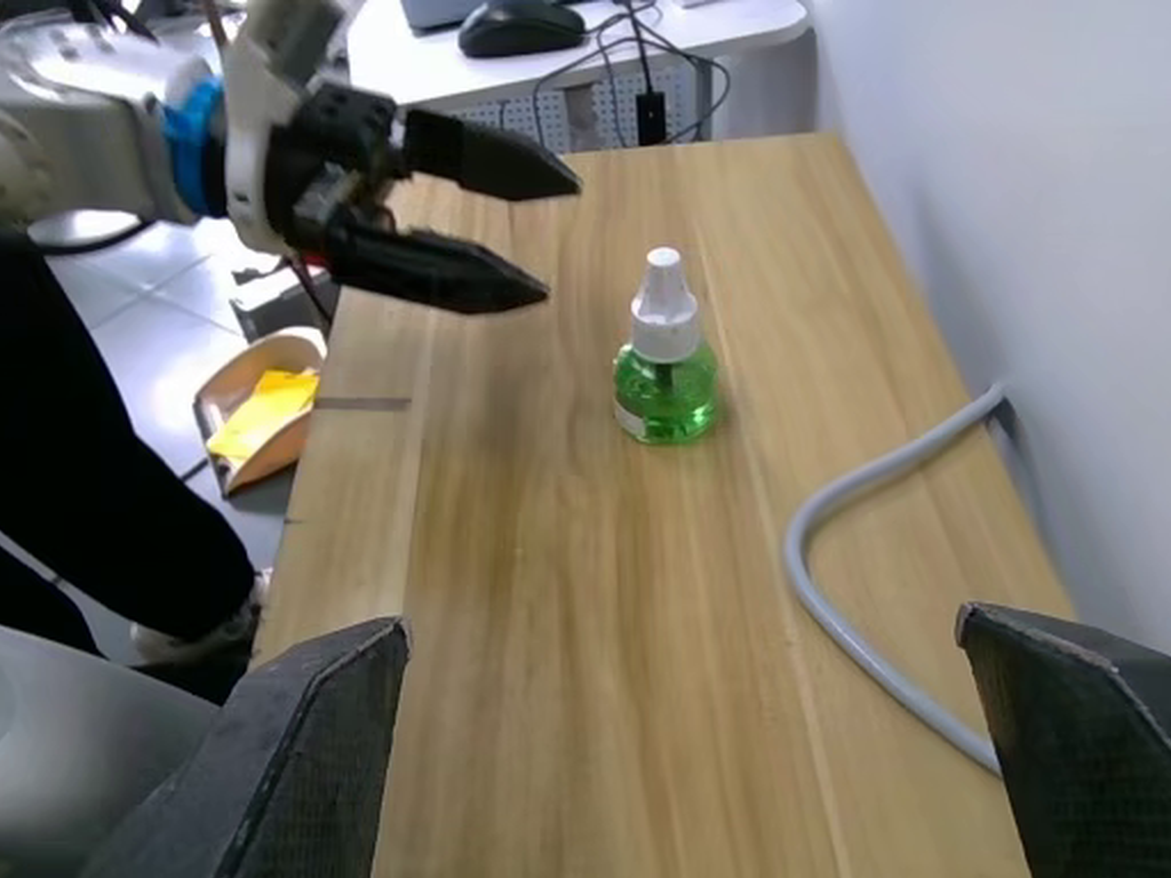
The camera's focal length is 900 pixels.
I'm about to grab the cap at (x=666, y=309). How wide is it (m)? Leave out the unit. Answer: 0.025
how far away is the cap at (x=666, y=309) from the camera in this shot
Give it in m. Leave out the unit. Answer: 0.351
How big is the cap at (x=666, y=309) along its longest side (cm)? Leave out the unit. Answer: 4.4
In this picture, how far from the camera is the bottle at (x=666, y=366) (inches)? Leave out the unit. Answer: 14.4
